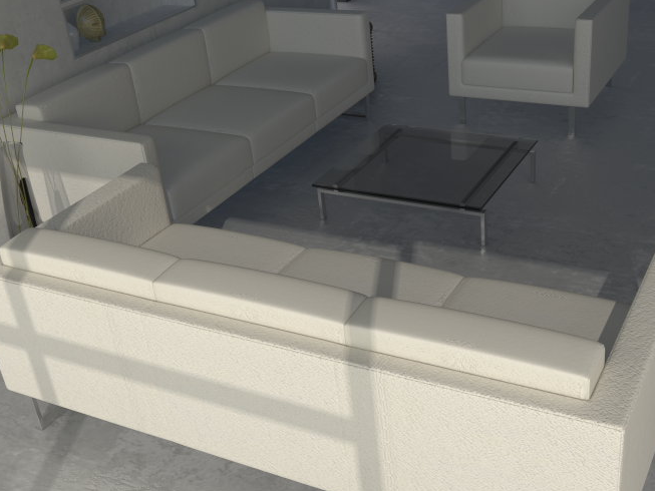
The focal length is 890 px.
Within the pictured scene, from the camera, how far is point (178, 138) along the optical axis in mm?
3949

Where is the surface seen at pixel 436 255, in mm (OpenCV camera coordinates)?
(442, 39, 3580)

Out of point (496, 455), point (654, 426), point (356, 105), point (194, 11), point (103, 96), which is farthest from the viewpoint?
point (356, 105)

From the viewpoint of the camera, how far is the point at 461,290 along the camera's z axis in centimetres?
264

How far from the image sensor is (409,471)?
6.81 feet

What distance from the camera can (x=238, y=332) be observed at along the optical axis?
7.11 feet

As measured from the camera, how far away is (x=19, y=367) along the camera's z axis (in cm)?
271

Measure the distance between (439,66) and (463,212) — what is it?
2353 mm

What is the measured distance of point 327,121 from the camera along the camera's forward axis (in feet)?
14.9

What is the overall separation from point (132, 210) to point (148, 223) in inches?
4.0

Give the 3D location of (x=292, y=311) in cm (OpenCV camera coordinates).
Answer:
(-8, 16, 212)

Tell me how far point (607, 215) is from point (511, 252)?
0.50 m

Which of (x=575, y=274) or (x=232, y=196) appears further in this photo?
(x=232, y=196)

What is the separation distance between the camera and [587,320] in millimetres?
2417

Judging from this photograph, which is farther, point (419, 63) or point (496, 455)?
point (419, 63)

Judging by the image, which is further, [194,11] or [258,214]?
[194,11]

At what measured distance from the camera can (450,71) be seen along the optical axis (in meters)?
4.66

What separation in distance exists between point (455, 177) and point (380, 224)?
384 millimetres

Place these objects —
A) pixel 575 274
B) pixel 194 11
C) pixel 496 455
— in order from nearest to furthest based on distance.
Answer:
1. pixel 496 455
2. pixel 575 274
3. pixel 194 11

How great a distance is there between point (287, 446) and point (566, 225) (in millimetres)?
1892

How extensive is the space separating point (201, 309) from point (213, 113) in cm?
208

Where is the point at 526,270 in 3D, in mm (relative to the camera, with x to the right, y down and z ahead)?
(766, 95, 3406)

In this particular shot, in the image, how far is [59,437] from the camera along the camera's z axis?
282 cm
